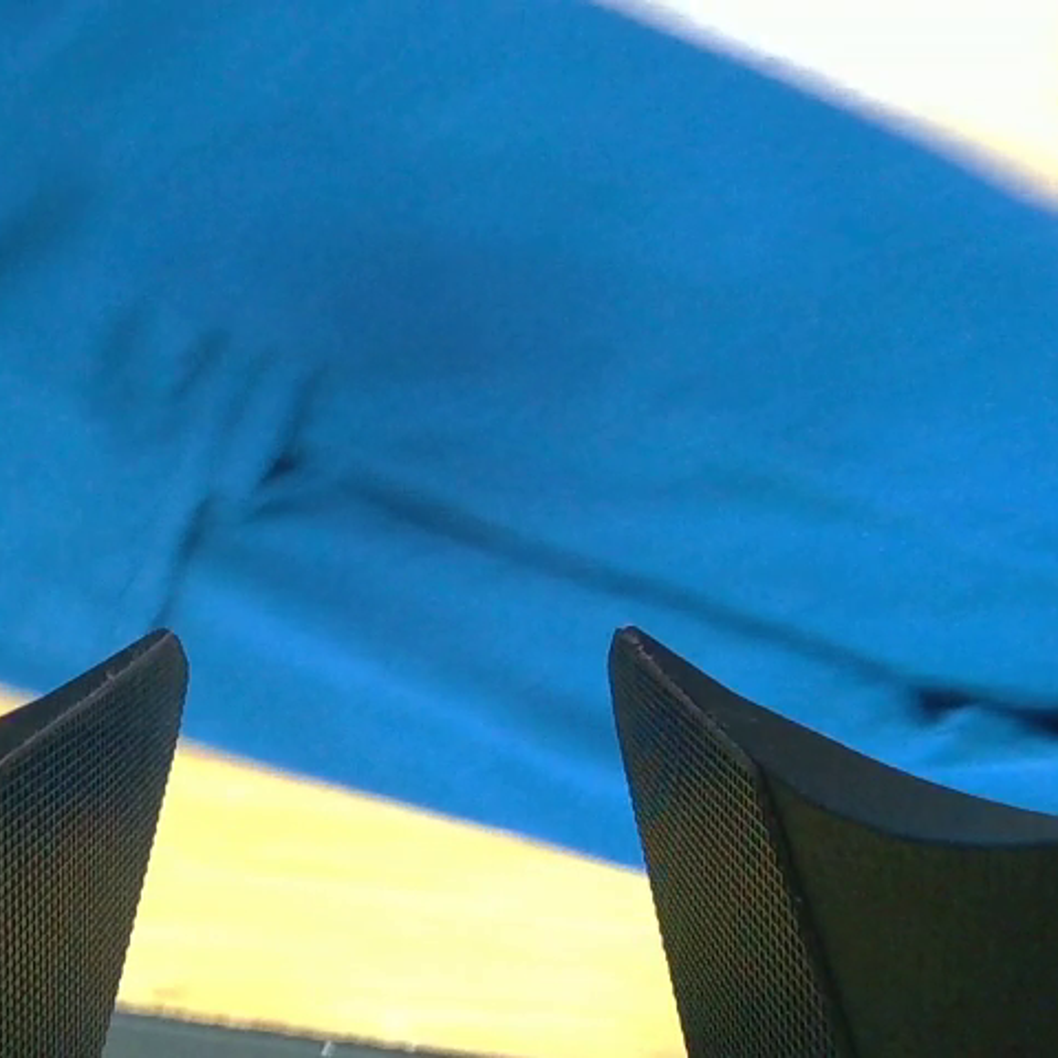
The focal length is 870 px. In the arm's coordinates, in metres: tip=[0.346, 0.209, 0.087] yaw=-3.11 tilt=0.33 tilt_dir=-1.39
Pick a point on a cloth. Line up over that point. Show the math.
Cloth: pixel (444, 395)
Where the gripper would land: (414, 472)
Error right in the image ≈ 0.008 m
Error up in the image ≈ 0.020 m
Image right, in the arm's axes = (cos(yaw), sin(yaw)) = (cos(-3.11), sin(-3.11)) = (-1.000, -0.032)
Image up, in the arm's axes = (-sin(yaw), cos(yaw)) = (0.032, -1.000)
Move = error right * image right + error up * image up = 0.008 * (-1.000, -0.032) + 0.020 * (0.032, -1.000) = (-0.007, -0.020) m
Target = tip + move = (0.346, 0.209) + (-0.007, -0.020) = (0.339, 0.189) m
Distance to move = sqrt((-0.007)^2 + (-0.020)^2) = 0.021 m
Lined up already (within 0.02 m)? 0.021 >= 0.02, so no
